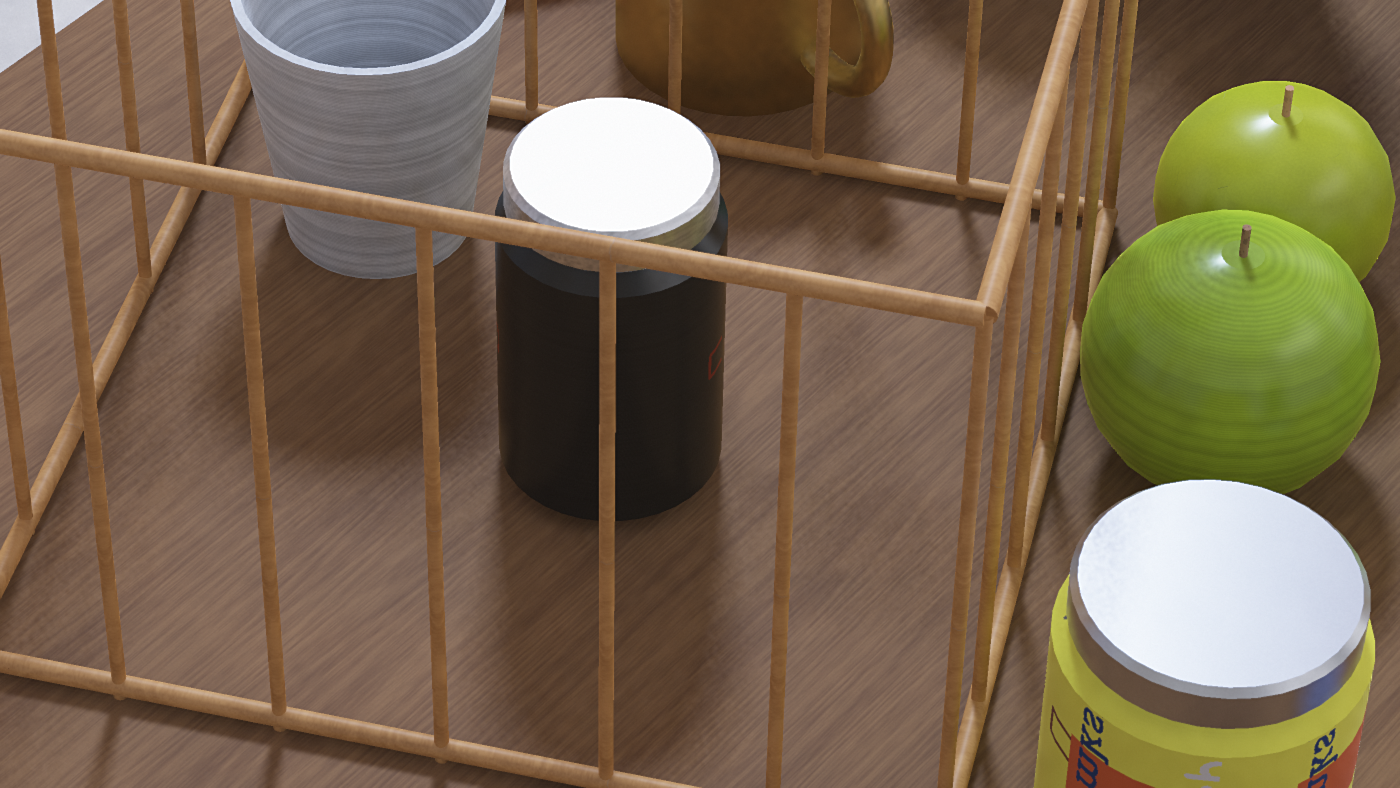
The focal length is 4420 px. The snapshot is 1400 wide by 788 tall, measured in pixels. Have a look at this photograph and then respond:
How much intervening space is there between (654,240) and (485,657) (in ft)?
0.421

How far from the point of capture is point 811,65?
1368 millimetres

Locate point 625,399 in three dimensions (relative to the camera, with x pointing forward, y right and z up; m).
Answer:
(1.213, -0.020, -0.002)

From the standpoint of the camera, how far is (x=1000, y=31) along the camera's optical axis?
1.415 metres

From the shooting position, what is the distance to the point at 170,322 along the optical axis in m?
1.311

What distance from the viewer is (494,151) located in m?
1.369

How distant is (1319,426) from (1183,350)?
0.044 metres

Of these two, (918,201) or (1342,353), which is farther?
(918,201)

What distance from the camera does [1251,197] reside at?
4.187 feet

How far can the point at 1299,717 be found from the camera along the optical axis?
1.089 metres

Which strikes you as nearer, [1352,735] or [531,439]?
[1352,735]

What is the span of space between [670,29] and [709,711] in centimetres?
23.8

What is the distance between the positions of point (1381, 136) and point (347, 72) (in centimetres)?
33.8

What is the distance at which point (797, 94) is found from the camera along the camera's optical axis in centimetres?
138.2

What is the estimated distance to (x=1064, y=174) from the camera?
1.365 metres

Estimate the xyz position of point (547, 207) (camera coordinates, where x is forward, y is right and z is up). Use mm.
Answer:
(1182, -41, 50)

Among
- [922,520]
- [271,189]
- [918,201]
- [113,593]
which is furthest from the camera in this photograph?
[918,201]
